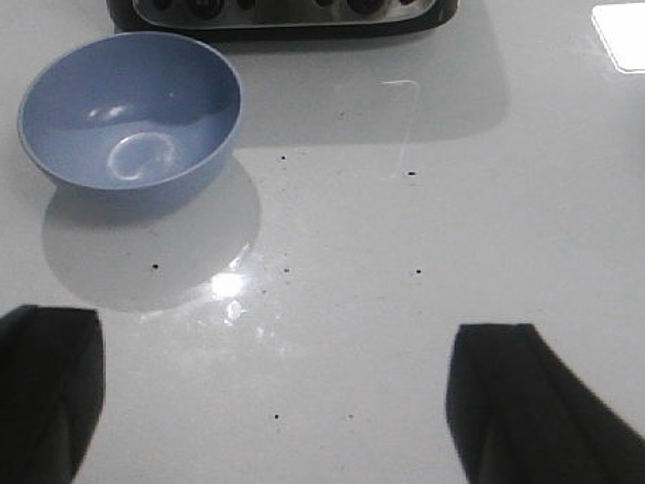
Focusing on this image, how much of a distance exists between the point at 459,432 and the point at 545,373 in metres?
0.018

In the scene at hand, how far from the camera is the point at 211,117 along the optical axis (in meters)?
0.464

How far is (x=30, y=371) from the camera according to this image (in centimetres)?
9.3

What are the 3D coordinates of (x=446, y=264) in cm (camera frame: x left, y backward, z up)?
(-7.4, -41.9, -1.3)

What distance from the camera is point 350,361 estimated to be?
382mm

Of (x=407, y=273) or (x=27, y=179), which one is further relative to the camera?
(x=27, y=179)

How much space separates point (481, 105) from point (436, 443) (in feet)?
0.817

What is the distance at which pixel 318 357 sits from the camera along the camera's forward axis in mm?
383

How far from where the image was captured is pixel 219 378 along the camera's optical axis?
37.4 cm

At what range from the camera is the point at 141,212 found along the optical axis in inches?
15.91

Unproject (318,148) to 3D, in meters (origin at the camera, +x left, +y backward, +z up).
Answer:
(0.003, -0.471, 0.064)

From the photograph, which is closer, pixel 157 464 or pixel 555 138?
pixel 157 464

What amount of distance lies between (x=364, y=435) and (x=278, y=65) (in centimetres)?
28.6

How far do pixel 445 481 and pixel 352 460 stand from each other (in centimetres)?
4.6

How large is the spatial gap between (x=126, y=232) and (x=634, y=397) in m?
0.301

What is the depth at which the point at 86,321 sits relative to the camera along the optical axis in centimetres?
10.5

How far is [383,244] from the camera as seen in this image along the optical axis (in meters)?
0.426

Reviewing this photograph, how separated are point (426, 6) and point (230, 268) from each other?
9.64 inches

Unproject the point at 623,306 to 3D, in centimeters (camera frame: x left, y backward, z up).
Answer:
(-16.9, -40.5, -3.6)

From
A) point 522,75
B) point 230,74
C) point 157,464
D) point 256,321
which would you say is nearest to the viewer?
point 157,464

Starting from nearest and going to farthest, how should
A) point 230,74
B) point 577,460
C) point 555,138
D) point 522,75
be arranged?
point 577,460
point 230,74
point 555,138
point 522,75

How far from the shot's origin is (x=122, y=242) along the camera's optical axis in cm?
42.3
